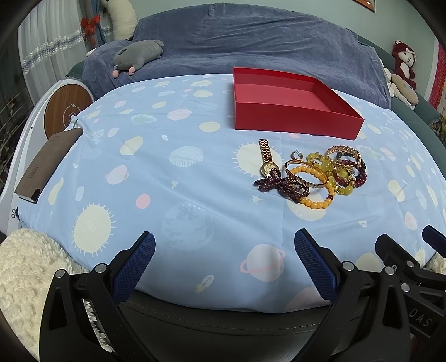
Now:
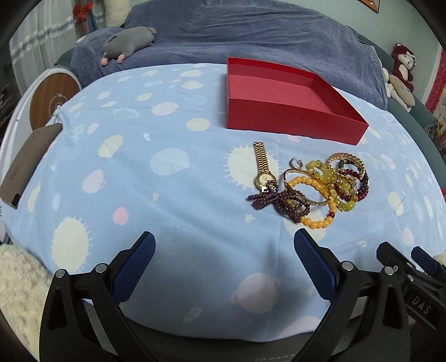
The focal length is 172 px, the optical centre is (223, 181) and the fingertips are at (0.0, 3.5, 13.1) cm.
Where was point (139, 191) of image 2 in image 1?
[159, 180]
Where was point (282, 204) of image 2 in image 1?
[284, 187]
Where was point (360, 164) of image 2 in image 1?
[357, 155]
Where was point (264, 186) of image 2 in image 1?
[268, 173]
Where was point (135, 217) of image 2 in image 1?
[156, 201]
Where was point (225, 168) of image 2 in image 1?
[234, 161]
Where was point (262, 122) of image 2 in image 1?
[266, 122]
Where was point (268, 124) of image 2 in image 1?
[272, 124]
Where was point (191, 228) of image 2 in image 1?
[206, 207]
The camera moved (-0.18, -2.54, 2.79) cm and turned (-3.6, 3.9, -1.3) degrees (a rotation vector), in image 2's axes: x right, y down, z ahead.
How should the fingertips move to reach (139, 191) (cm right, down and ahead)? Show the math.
Match in image 1: (159, 180)
Lens distortion: small
Without the rotation = (159, 180) rotated by (3.6, -3.9, 1.3) degrees = (145, 167)
Disparity in y = 167 - 191 = -24 px
Pixels from centre = 167 - 181 = -14 px
Depth = (focal length * move down - pixels from centre * move ahead) / disparity = (172 * (-2.54) - (-14) * 2.79) / (-24) = (-436.88 - (-39.06)) / (-24) = -397.82 / (-24) = 16.6 cm
Right of the camera ~ -8.9 cm
Down from the camera ~ 1.1 cm
Offset = (right, down, depth) - fingertips = (-8.9, 1.1, 16.6) - (0.0, 3.5, 13.1) = (-8.9, -2.4, 3.5) cm
If I closed now, would that point be between the fingertips? no
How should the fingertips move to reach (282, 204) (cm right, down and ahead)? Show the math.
Match in image 1: (284, 187)
Lens distortion: small
Without the rotation = (284, 187) rotated by (3.6, -3.9, 1.3) degrees = (271, 177)
Disparity in y = 177 - 204 = -27 px
Pixels from centre = 177 - 181 = -4 px
Depth = (focal length * move down - pixels from centre * move ahead) / disparity = (172 * (-2.54) - (-4) * 2.79) / (-27) = (-436.88 - (-11.16)) / (-27) = -425.72 / (-27) = 15.8 cm
Right of the camera ~ 5.7 cm
Down from the camera ~ 2.2 cm
Offset = (right, down, depth) - fingertips = (5.7, 2.2, 15.8) - (0.0, 3.5, 13.1) = (5.7, -1.3, 2.7) cm
If I closed now, would that point be between the fingertips? no
